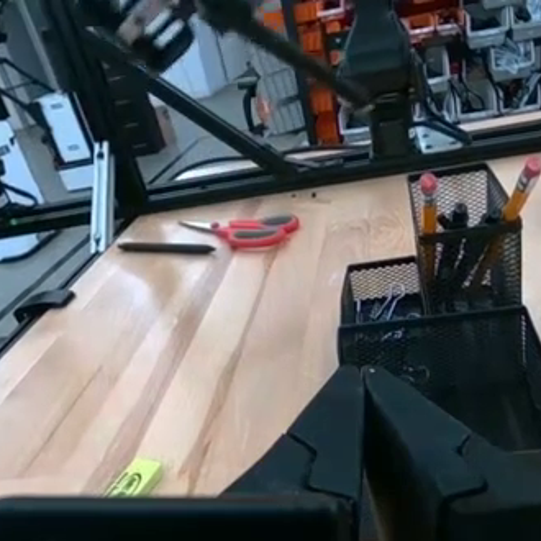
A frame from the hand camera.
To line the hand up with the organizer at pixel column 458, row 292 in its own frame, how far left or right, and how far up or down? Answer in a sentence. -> You'd move 0.076 m to the right and 0.048 m down.
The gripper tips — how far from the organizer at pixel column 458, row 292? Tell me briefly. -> Close to 0.210 m.
